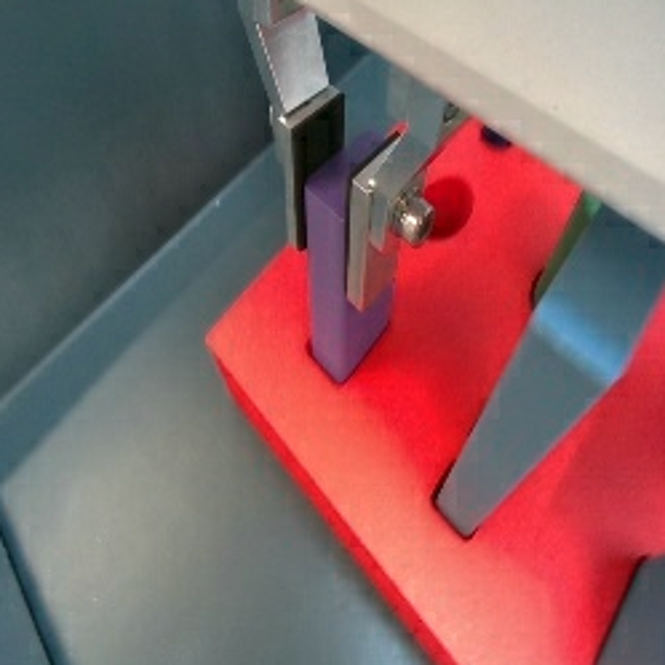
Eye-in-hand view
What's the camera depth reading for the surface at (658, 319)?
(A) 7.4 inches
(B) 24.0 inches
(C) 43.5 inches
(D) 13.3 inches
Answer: (A) 7.4 inches
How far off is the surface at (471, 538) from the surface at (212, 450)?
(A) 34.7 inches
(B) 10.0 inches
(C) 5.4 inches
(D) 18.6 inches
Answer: (C) 5.4 inches
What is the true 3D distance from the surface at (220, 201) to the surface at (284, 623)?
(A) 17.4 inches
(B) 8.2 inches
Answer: (B) 8.2 inches
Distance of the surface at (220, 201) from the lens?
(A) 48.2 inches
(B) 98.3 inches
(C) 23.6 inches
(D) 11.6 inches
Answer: (D) 11.6 inches
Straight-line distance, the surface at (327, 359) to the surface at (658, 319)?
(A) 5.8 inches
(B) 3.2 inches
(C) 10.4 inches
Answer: (A) 5.8 inches
